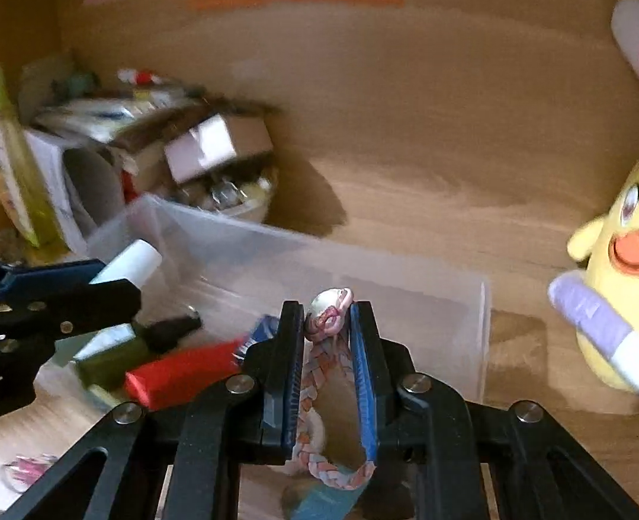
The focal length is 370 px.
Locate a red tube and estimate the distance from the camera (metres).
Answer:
(181, 373), 0.203 metres

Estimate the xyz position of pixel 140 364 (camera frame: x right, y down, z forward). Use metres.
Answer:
(-0.113, 0.069, 0.207)

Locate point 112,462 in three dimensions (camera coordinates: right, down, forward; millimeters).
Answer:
(-40, 41, 55)

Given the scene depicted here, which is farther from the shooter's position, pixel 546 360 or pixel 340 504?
pixel 546 360

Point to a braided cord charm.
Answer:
[323, 399]

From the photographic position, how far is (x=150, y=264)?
152 mm

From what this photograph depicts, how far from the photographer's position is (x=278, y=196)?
0.38m

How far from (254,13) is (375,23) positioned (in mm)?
111

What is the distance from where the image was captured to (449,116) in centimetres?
26.7

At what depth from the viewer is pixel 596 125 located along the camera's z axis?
0.22m

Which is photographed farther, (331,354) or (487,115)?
(487,115)

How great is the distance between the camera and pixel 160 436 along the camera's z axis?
70mm

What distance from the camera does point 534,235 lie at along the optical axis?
0.30 meters

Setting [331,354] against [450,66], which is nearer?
[331,354]

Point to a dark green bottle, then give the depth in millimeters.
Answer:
(116, 352), 196 millimeters

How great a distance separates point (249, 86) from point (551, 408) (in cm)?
36.7

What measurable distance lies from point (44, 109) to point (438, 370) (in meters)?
0.47

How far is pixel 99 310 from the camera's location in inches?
4.93

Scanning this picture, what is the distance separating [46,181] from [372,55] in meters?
0.32

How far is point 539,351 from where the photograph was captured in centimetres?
23.7
